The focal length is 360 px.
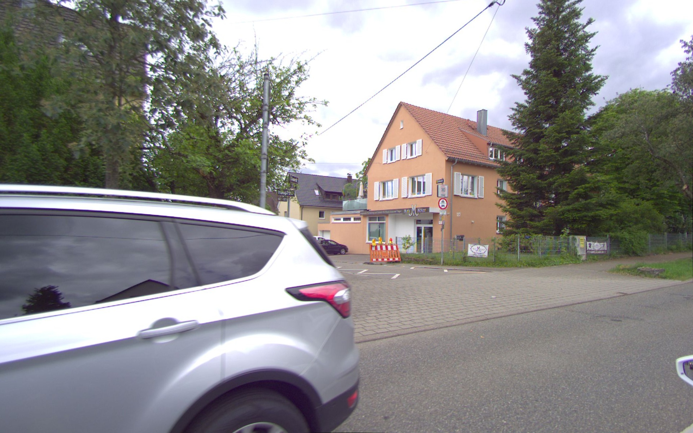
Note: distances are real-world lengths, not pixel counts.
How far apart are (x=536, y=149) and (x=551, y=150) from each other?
710 mm

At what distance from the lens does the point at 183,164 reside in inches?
336

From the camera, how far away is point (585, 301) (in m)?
7.76

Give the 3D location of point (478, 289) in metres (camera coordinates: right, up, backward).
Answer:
(3.25, -1.71, -8.91)

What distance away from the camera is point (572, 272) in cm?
1226

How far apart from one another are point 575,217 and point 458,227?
28.9 ft

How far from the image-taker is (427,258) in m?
18.3

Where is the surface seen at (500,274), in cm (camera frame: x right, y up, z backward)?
(502, -176, -1180)

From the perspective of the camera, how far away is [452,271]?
1220 centimetres

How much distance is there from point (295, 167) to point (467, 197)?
63.5 feet

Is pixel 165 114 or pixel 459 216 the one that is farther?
pixel 459 216

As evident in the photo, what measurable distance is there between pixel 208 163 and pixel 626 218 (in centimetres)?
2687

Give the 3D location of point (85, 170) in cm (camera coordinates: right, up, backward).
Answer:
(-597, 107, -806)

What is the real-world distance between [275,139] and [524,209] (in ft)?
50.4

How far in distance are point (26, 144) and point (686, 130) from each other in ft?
90.0

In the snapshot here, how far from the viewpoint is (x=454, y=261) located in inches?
662

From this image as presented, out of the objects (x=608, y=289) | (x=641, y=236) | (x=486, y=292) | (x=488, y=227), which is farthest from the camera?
(x=488, y=227)

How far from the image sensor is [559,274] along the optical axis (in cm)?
1171

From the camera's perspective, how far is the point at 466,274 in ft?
37.6

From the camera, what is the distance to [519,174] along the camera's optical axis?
20892 millimetres

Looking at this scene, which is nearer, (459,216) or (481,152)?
(459,216)

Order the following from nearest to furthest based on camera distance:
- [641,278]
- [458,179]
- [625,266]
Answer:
[641,278]
[625,266]
[458,179]
